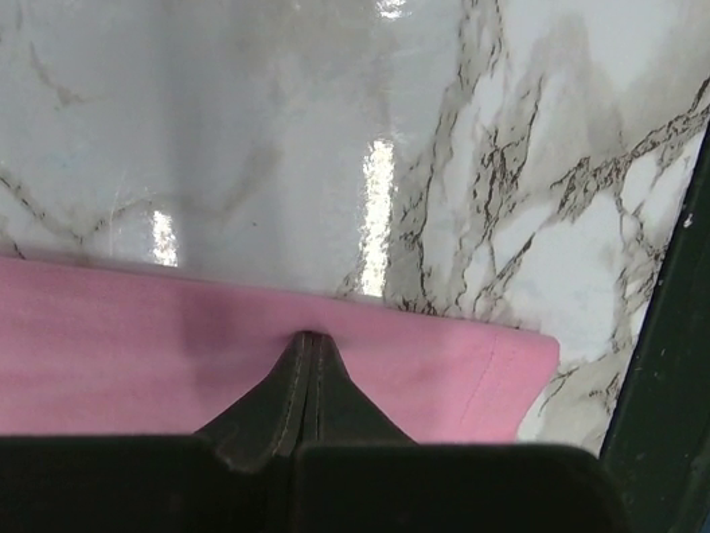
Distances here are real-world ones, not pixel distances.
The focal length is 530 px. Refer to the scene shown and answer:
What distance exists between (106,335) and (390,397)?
3.40 inches

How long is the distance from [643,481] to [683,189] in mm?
120

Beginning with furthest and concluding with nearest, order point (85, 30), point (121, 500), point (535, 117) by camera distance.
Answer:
point (535, 117), point (85, 30), point (121, 500)

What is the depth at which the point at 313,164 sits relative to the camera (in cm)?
13.7

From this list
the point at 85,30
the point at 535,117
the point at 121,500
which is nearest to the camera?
the point at 121,500

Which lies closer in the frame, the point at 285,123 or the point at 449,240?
the point at 285,123

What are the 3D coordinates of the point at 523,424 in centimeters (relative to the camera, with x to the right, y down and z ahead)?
(5.9, 5.6, 18.6)

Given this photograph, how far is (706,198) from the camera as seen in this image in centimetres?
16.5

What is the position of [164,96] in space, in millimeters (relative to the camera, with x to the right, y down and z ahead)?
(-45, -40, 124)

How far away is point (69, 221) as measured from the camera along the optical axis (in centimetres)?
13.0

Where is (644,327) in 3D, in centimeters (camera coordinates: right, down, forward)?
(9.8, 2.1, 18.0)

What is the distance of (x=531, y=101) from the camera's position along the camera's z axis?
0.467 feet

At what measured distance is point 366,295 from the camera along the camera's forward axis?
0.154 meters

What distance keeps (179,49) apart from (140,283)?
60 millimetres

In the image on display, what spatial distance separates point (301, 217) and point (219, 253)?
0.024 m

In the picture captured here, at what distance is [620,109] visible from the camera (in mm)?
148

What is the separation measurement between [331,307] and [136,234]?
56 mm

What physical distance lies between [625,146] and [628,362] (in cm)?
7.7

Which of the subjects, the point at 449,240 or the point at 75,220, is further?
the point at 449,240

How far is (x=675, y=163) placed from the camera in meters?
0.158

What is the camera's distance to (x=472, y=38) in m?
0.133

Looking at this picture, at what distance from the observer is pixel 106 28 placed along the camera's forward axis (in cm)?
11.6
